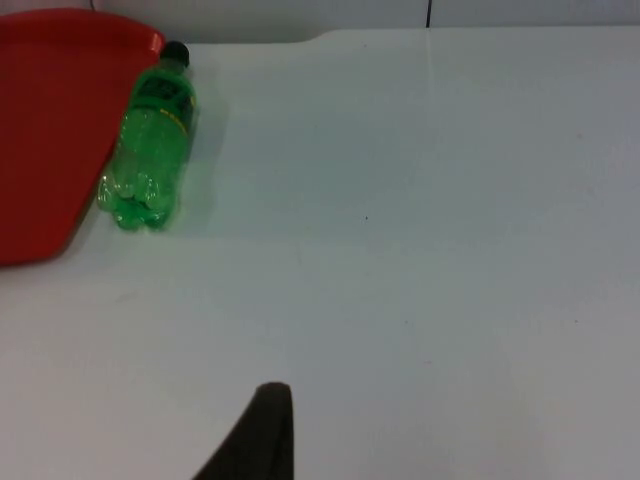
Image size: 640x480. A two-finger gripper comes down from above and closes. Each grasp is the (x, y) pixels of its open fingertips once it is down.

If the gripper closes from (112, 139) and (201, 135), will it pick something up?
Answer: Yes

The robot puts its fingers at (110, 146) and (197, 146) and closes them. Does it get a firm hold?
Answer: Yes

